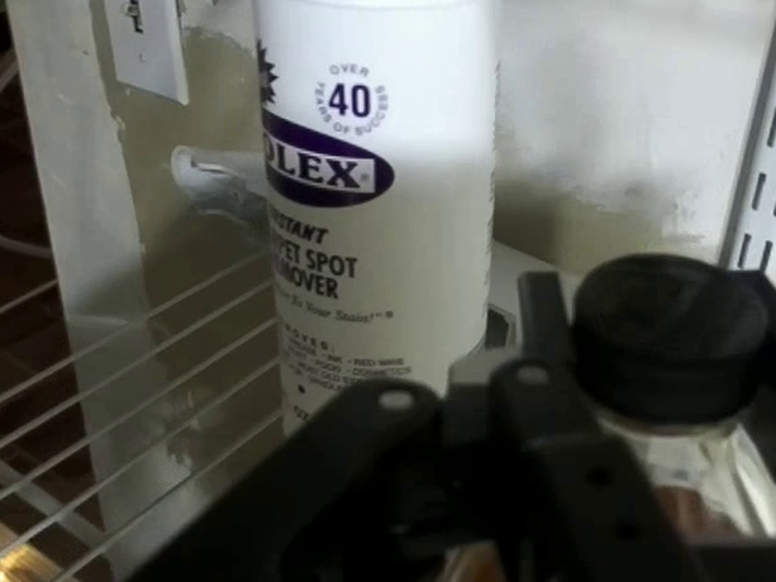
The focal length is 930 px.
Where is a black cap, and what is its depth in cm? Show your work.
Position in the image: (669, 328)
Edge pixels: (573, 331), (758, 349)
Size in pixels = √((758 − 573)² + (349 − 331)²) = 186 px
True size ≈ 2.8 cm
Distance from the camera = focal length × true size / size in pixels = 930 × 2.8 / 186 = 14.0 cm
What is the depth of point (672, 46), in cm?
43.4
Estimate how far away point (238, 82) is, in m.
0.603
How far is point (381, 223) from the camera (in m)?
0.298
